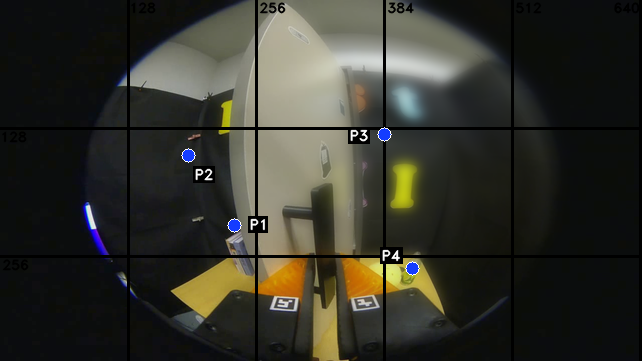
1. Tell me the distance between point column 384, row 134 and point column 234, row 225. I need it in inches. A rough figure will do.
47
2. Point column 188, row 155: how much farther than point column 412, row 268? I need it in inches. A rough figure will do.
14
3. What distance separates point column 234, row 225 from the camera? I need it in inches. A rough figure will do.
40
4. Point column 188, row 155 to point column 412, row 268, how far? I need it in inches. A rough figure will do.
60
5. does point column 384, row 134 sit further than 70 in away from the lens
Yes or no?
no
